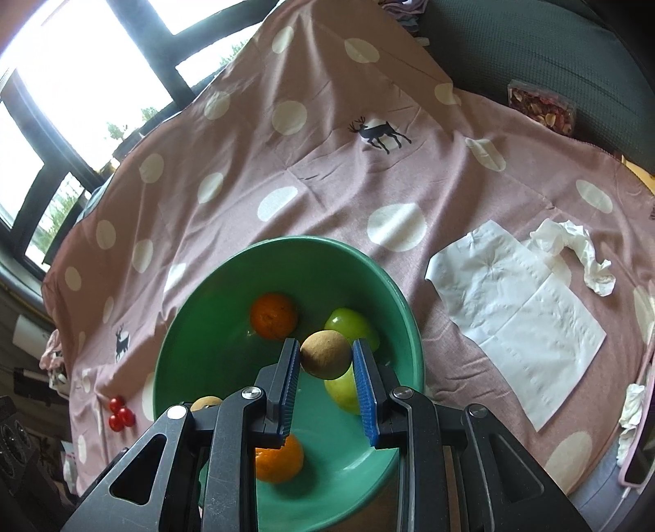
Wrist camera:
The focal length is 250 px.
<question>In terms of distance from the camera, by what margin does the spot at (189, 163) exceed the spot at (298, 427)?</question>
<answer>23.9 centimetres</answer>
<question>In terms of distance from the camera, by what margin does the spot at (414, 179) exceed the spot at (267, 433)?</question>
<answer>22.0 centimetres</answer>
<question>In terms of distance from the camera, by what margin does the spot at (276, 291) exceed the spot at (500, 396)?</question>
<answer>8.5 centimetres</answer>
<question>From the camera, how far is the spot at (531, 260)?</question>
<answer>17.7 centimetres</answer>
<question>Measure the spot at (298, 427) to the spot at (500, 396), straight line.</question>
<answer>15.6 centimetres</answer>
